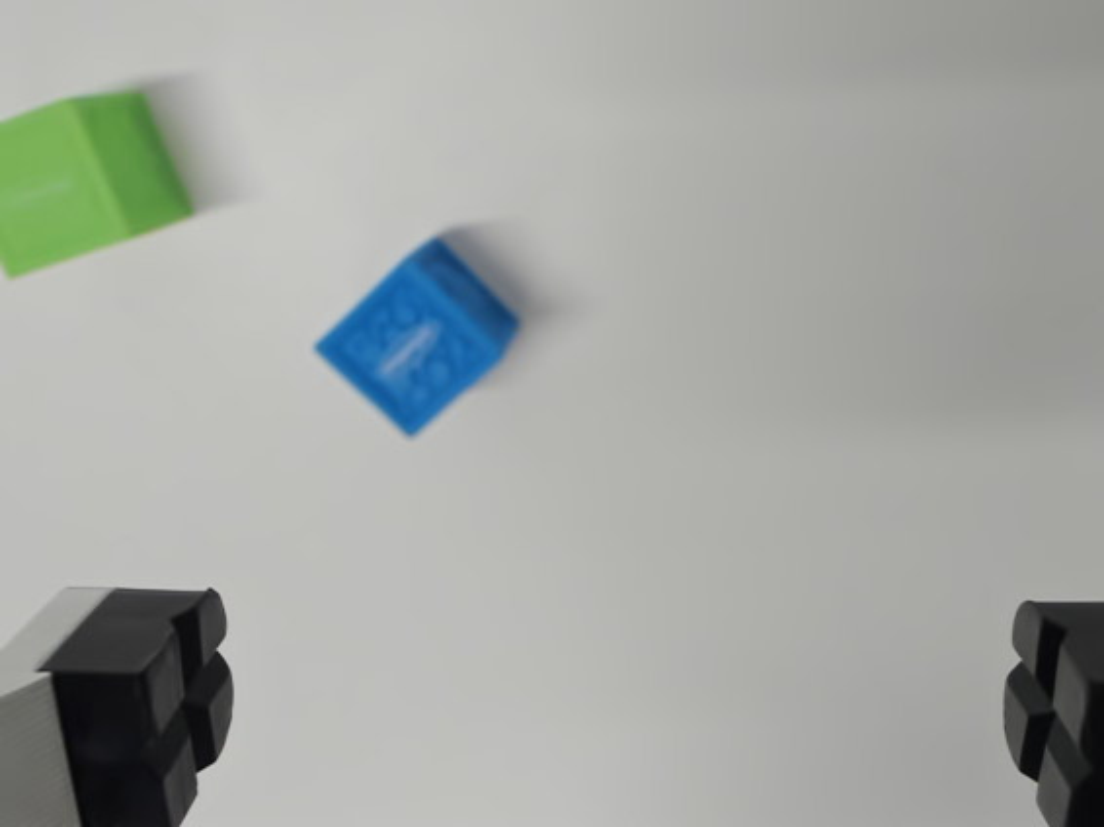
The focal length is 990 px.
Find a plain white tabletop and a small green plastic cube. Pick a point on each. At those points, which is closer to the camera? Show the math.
Plain white tabletop: at (839, 281), depth ≈ 42.3 cm
Small green plastic cube: at (84, 180), depth ≈ 36.9 cm
Depths: 36.9 < 42.3
Closer: small green plastic cube
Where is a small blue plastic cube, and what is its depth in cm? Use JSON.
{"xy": [418, 336], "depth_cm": 38.6}
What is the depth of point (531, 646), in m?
0.479
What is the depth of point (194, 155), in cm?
41.5
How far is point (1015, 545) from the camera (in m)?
0.457
